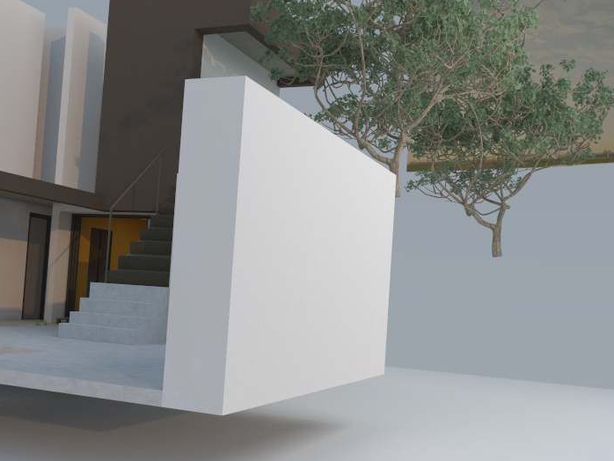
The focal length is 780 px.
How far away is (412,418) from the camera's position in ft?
33.3

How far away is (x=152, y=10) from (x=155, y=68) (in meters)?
1.01

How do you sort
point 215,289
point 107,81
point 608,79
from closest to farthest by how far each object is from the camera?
point 215,289, point 107,81, point 608,79

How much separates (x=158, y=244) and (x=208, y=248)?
19.0 ft

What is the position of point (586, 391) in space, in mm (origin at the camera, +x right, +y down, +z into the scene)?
(5430, 3153, 15394)

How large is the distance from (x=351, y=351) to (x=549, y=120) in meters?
10.8

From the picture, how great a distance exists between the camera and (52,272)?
13.8m

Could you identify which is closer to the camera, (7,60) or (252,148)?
(252,148)

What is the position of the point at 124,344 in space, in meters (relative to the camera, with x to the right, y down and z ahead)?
(-2.23, 1.39, 9.34)

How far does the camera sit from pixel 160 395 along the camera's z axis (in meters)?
5.43

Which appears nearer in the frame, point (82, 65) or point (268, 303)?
point (268, 303)

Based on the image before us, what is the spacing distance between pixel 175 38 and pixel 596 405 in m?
9.35

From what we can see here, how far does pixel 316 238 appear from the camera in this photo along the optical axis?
687cm

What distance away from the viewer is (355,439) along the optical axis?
8.29m

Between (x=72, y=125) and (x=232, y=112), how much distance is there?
9.58 meters

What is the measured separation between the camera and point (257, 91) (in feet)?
18.5

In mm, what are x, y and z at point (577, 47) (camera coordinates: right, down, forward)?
(7309, -4934, 21800)

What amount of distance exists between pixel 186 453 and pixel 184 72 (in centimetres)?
759

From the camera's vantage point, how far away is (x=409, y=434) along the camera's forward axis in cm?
889

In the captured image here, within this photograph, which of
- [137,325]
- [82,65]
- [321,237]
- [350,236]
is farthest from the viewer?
[82,65]

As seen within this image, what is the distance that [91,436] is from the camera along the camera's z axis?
731cm

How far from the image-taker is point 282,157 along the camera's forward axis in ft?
20.0

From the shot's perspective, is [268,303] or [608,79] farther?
[608,79]
